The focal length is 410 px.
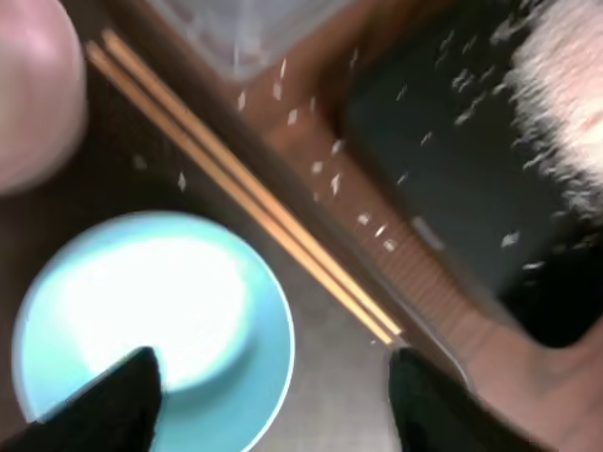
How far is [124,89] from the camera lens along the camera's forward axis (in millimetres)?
227

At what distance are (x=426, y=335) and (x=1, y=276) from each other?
0.793 ft

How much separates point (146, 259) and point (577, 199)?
275 mm

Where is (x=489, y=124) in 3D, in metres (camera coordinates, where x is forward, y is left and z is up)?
(0.274, -0.121, 0.066)

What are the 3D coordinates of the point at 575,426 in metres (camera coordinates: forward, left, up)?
(0.267, -0.172, -0.126)

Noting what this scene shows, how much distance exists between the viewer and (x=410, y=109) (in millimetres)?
264

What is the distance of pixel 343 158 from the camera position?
25.4 cm

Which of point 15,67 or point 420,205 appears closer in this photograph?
point 15,67

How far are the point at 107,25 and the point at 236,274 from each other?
0.164m

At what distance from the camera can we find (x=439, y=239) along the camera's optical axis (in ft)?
0.849

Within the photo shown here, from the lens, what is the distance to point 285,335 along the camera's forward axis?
0.208 m

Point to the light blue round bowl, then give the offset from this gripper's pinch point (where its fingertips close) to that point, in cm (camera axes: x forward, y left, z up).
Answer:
[148,323], offset (12.2, 7.5, -1.9)

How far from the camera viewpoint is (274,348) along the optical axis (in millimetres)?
211

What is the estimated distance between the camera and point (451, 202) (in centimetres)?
26.3

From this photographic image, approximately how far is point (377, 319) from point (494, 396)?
9.1cm

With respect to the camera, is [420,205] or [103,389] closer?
[103,389]

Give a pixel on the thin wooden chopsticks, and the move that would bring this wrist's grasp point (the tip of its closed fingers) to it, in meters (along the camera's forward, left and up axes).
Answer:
[241,188], offset (0.139, 0.026, 0.055)

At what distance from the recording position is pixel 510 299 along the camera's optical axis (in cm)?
26.4

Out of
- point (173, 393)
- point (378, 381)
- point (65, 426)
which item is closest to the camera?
point (65, 426)
